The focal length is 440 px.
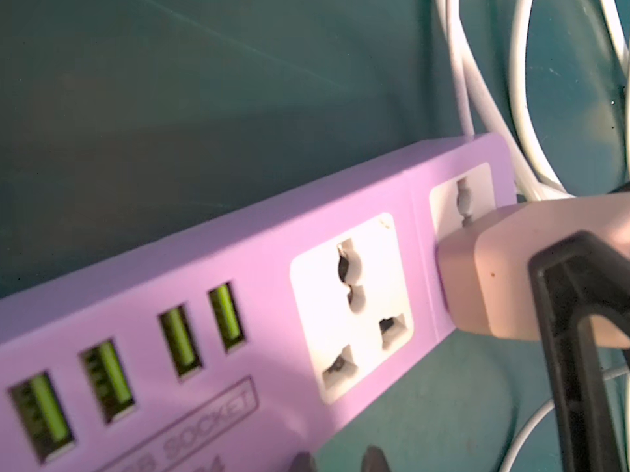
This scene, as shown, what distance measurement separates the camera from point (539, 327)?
0.100 m

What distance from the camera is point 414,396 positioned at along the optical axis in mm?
168

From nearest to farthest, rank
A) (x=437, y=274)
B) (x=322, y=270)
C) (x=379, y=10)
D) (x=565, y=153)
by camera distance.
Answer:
(x=322, y=270), (x=437, y=274), (x=379, y=10), (x=565, y=153)

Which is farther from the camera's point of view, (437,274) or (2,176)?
(437,274)

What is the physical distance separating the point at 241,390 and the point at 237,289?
1.8 cm

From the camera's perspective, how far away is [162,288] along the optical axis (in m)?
0.077

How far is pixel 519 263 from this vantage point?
106 mm

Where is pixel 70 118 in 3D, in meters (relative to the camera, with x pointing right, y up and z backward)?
(-0.050, 0.023, -0.092)

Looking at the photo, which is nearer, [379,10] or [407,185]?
[407,185]

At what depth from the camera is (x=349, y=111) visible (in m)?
0.138

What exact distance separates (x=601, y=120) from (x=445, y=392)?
0.200 m

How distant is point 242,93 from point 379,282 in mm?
58

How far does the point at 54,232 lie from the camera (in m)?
0.092

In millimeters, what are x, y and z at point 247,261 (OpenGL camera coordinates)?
(-13, -4, -85)

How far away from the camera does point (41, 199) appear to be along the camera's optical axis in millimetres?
90

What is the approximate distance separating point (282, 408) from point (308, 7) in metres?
0.101

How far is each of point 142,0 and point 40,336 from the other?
0.230 feet

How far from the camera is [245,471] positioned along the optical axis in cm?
8.8

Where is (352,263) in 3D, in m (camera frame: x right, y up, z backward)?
(0.009, -0.006, -0.105)

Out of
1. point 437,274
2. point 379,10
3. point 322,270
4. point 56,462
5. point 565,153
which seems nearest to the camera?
point 56,462

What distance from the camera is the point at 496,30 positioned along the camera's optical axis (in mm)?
186

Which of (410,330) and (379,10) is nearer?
(410,330)

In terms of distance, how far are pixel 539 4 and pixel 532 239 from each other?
0.164m
